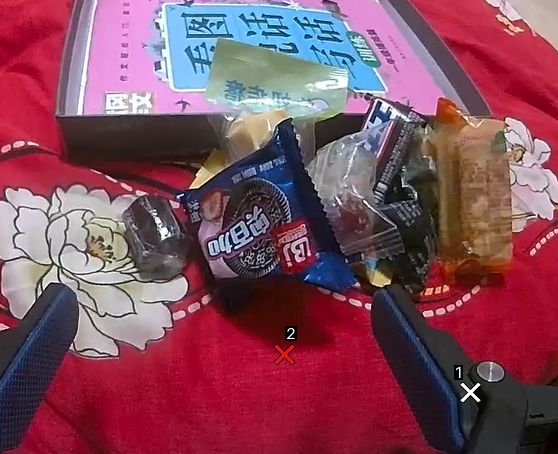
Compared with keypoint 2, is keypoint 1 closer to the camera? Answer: yes
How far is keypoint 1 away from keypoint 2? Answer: Roughly 12 cm.
